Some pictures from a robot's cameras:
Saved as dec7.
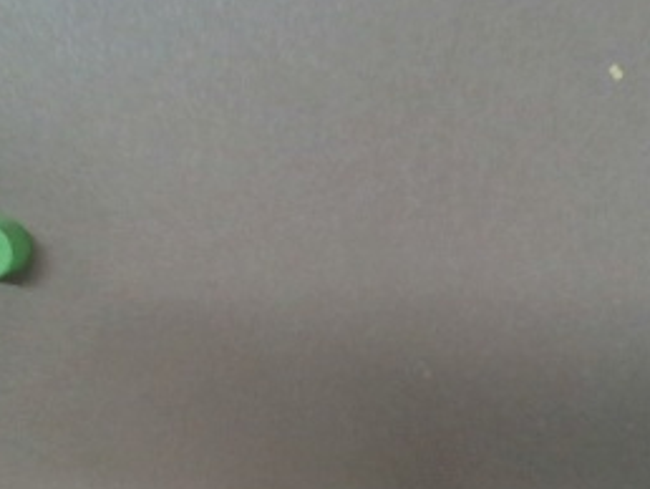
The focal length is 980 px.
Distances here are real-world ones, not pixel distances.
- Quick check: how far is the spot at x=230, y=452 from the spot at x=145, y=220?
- 4.0 cm
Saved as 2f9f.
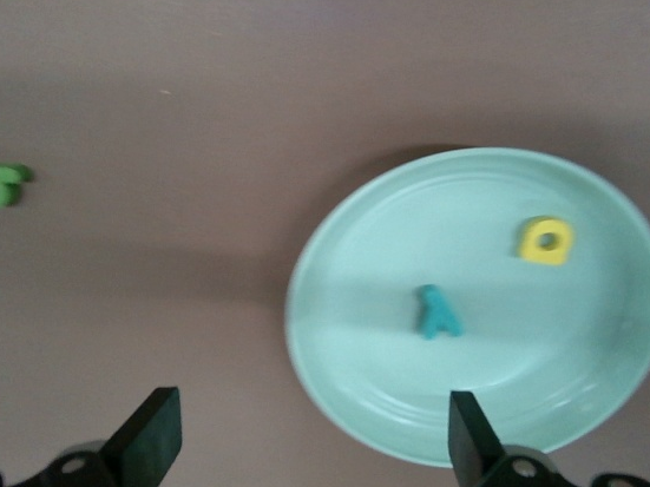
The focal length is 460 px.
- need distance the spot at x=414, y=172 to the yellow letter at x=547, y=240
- 8.4 cm
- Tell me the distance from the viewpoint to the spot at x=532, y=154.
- 20.4 cm
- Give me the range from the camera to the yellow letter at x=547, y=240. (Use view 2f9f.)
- 23.6 cm
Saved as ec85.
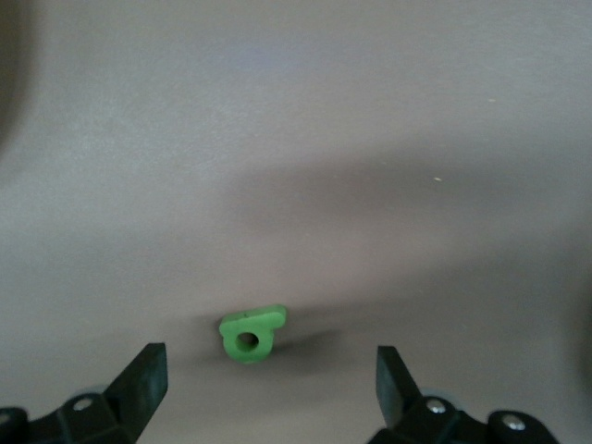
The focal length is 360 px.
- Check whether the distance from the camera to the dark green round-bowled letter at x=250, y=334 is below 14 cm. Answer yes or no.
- No
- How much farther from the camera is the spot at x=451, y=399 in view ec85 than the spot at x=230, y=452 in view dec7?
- 2.6 cm
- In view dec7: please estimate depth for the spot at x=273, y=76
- 15.3 cm
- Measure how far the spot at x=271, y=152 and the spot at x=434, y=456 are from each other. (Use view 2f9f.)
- 20.8 cm
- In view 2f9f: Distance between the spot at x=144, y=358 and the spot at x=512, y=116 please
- 26.5 cm
